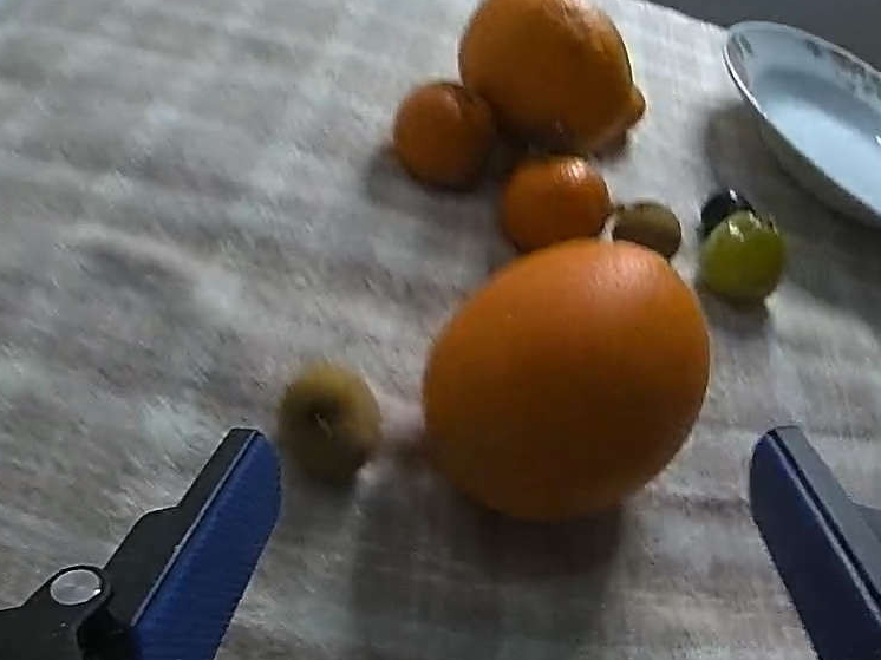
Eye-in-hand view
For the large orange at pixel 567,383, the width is 7.4 centimetres.
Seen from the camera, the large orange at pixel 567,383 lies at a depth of 15.7 centimetres.
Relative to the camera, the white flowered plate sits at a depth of 40.1 centimetres.
